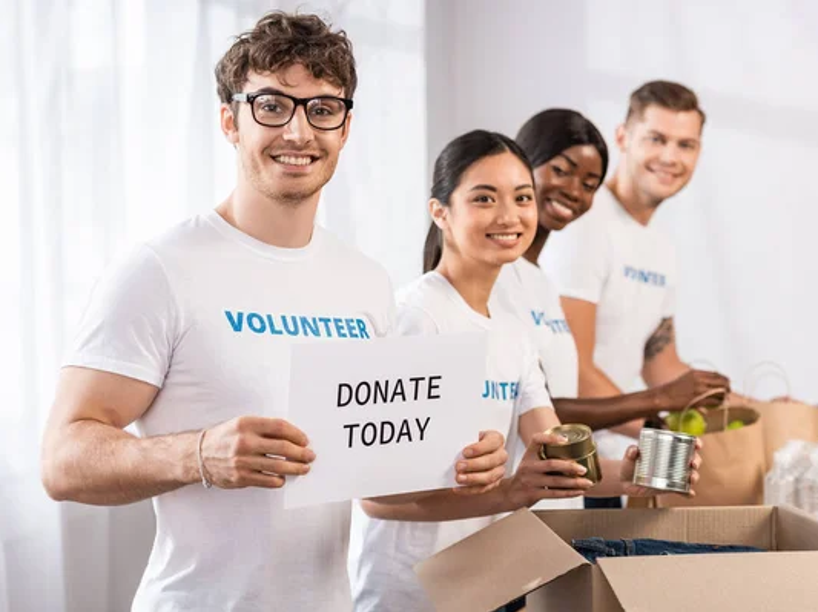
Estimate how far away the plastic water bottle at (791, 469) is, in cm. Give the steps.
Endpoints: (797, 440), (775, 505)
Actual span ~ 17.2 cm
Span in the image = sqrt((797 - 775)**2 + (505 - 440)**2) = 69 px
Focal length ~ 1090 px
Depth = focal length * actual span / span in the image = 1090 * 17.2 / 69 = 271.7 cm
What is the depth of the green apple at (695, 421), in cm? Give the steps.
Endpoints: (693, 409), (693, 436)
Actual span ~ 6.7 cm
Span in the image = 436 - 409 = 27 px
Depth = focal length * actual span / span in the image = 1090 * 6.7 / 27 = 270.5 cm
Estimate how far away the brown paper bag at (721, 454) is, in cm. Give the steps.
Endpoints: (656, 499), (762, 498)
Actual span ~ 25.8 cm
Span in the image = sqrt((762 - 656)**2 + (499 - 498)**2) = 106 px
Depth = focal length * actual span / span in the image = 1090 * 25.8 / 106 = 265.3 cm
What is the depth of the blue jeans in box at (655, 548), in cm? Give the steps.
Endpoints: (575, 550), (763, 550)
Actual span ~ 24.7 cm
Span in the image = 763 - 575 = 188 px
Depth = focal length * actual span / span in the image = 1090 * 24.7 / 188 = 143.2 cm
